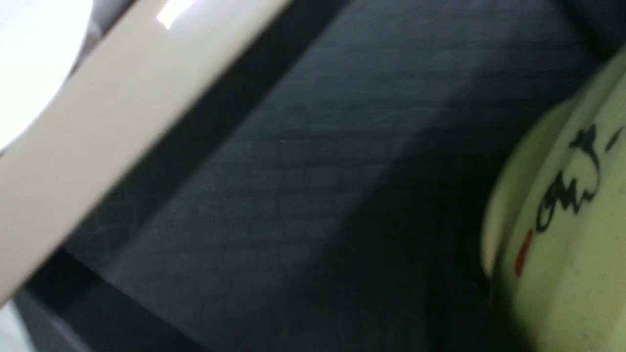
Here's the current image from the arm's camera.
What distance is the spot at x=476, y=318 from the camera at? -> approx. 0.085 meters
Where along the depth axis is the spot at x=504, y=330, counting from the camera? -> approx. 0.080 meters
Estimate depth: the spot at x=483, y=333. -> approx. 0.079 meters
